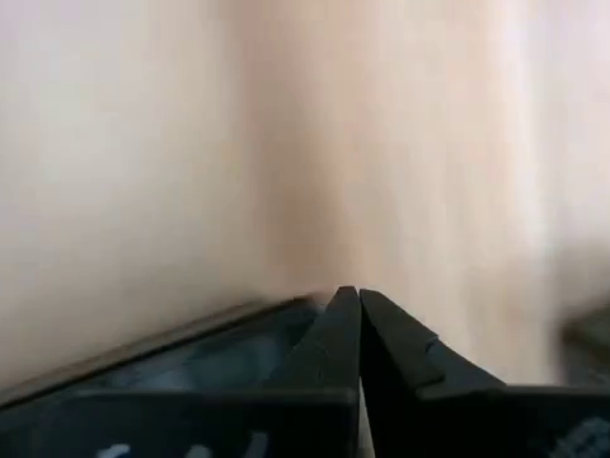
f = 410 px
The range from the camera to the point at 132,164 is 0.159 m.
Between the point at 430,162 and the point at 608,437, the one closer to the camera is the point at 608,437.
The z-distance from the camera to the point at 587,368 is 0.200 m.
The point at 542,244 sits 0.209 m from the camera.
